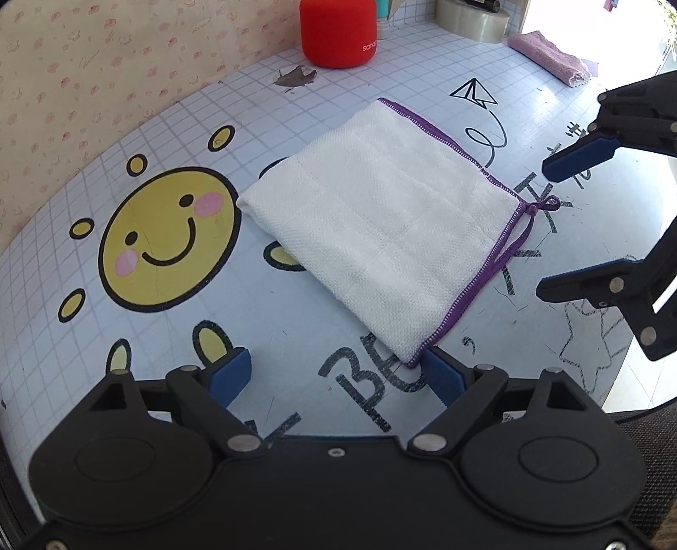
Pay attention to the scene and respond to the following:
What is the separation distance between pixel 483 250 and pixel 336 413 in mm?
121

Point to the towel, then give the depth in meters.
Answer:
[380,221], 0.174 meters

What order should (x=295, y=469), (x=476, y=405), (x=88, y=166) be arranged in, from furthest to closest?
(x=88, y=166) → (x=476, y=405) → (x=295, y=469)

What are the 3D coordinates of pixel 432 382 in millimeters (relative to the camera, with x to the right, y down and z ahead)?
(44, 48, 132)

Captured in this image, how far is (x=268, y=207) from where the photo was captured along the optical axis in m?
0.18

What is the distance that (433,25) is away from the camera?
1.098 ft

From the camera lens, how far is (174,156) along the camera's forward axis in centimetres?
22.6

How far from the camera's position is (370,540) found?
35mm

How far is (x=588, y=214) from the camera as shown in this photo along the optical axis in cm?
19.7

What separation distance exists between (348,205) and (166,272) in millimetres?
122

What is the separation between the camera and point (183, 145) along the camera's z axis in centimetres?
23.1

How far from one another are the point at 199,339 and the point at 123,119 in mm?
246

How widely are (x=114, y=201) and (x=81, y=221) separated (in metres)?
0.04

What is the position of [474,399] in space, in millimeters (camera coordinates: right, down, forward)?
(39, 34, 77)

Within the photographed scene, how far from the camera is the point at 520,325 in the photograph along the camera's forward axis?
16.3cm

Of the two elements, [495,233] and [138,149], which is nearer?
[495,233]

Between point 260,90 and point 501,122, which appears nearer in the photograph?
point 501,122

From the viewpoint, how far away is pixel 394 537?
0.115 feet
